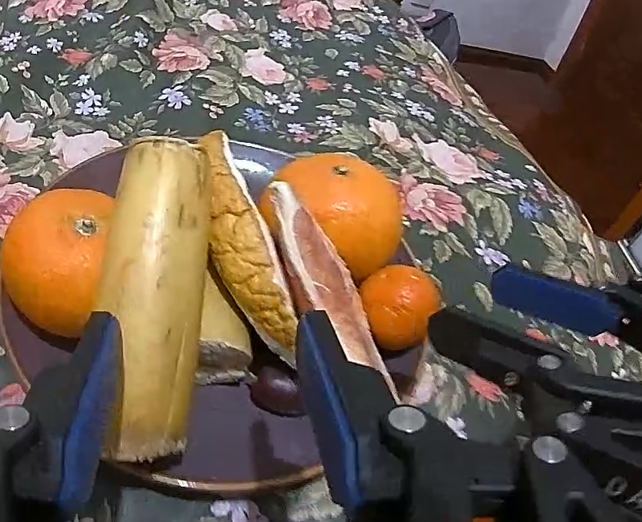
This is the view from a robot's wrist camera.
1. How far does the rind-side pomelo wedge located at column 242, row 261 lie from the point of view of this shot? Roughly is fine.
17 centimetres
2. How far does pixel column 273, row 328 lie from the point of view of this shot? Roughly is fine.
17 centimetres
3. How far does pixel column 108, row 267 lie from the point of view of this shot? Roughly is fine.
14 centimetres
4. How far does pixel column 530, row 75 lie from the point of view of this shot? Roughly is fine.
211 centimetres
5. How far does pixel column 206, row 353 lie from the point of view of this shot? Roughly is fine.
17 centimetres
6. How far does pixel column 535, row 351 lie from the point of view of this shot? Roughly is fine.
14 centimetres
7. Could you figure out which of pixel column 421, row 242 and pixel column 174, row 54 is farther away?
Pixel column 174, row 54
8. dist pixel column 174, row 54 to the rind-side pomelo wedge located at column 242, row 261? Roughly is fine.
26 centimetres
